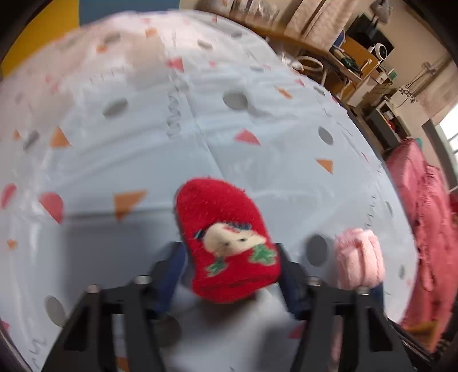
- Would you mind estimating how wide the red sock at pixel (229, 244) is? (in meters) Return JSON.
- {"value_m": 0.053}
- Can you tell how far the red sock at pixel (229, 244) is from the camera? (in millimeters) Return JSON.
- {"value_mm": 97}
